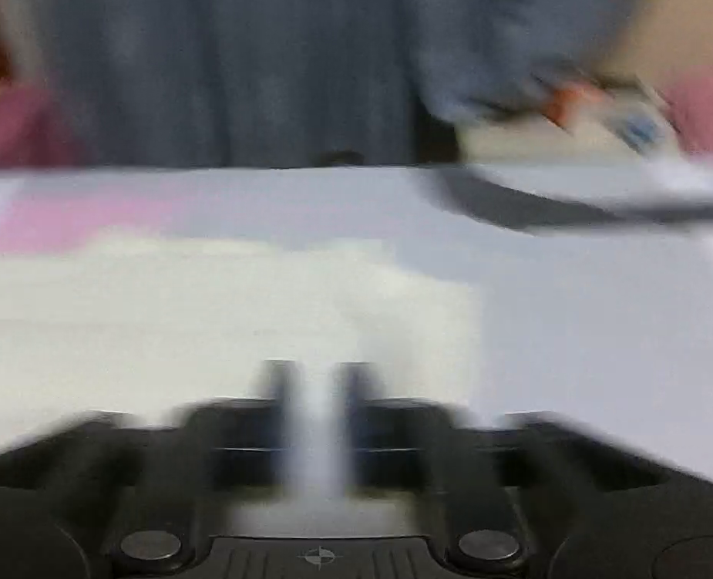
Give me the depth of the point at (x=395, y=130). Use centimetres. 112.8 centimetres
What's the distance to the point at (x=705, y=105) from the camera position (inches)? 35.9 inches
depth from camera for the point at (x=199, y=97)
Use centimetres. 108.5 centimetres
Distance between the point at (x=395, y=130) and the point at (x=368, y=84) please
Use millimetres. 112 millimetres
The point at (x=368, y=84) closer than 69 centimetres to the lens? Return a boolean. False
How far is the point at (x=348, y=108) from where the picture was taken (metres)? 1.133 metres
